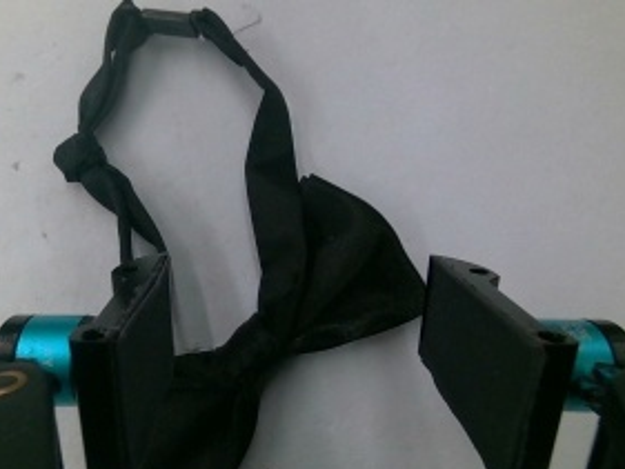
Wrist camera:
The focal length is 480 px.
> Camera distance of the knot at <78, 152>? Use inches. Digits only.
6
